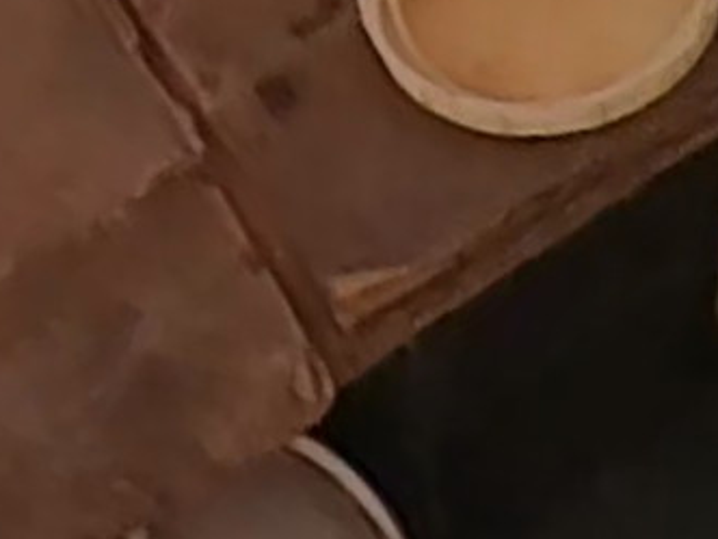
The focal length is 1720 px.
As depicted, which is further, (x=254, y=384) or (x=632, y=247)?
(x=632, y=247)

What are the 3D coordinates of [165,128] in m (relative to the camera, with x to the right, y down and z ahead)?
(-0.124, -0.090, 1.117)

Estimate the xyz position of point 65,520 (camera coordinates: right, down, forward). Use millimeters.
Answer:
(-168, 144, 1023)

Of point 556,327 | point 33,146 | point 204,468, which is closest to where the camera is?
point 204,468

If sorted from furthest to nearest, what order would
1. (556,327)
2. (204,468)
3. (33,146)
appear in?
(556,327), (33,146), (204,468)

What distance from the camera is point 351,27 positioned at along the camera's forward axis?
1105 mm

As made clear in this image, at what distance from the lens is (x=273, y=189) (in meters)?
1.079

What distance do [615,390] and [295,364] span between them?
21.87 inches

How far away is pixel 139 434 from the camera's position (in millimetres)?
1031

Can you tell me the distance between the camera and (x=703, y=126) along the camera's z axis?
1.045m

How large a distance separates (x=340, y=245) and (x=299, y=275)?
0.031 meters

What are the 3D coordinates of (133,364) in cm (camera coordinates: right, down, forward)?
(-13.4, 5.6, 104.7)

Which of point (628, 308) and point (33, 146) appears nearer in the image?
point (33, 146)

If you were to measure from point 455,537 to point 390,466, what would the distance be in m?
0.089

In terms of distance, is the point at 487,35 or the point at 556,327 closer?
the point at 487,35

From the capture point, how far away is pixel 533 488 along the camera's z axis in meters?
1.507

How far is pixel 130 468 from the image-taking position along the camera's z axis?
1.027 metres

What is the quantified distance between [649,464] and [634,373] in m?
0.085

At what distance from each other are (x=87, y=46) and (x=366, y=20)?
7.85 inches

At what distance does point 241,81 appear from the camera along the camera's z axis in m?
1.115

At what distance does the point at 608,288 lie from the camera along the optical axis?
1.492m

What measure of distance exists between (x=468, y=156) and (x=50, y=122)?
0.928 feet

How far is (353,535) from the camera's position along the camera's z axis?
1455 millimetres
